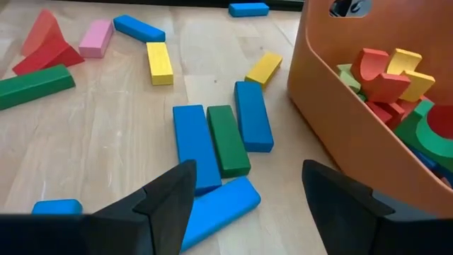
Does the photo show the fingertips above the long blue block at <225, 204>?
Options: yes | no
yes
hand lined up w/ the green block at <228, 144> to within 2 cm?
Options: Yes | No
No
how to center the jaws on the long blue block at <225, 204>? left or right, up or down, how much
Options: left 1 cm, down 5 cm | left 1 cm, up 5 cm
left 1 cm, down 5 cm
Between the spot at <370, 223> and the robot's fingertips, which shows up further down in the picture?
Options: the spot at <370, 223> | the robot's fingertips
the spot at <370, 223>
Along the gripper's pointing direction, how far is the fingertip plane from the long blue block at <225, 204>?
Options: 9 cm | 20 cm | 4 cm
4 cm
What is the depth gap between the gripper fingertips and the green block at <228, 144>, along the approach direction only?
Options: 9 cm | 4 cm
9 cm
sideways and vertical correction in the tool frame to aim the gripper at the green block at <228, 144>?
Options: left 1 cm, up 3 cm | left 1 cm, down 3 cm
left 1 cm, down 3 cm
